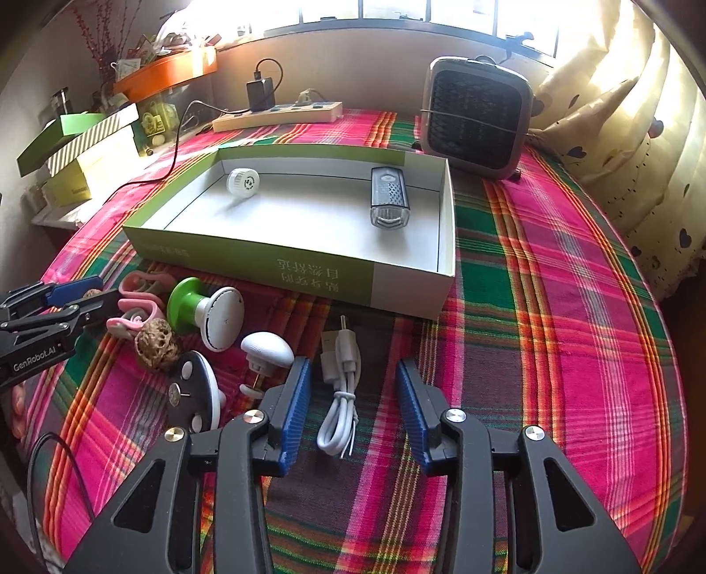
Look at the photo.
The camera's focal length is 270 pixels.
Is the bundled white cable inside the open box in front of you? No, it's outside the box.
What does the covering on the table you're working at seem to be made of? It seems to be made of woven fabric.
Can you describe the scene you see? A table with a colourful plaid cloth holds a shallow open box with a couple of small items inside, and a loose group of small objects and a tied white cable lie in front of it. Dark gripper jaws with blue pads reach in from the bottom, and another gripper is at the left. Behind the box are a power strip, a grey boxy appliance with a grille, and a bright window with a patterned curtain.
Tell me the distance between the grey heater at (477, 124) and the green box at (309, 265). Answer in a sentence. distance from the grey heater at (477, 124) to the green box at (309, 265) is roughly 0.234 metres
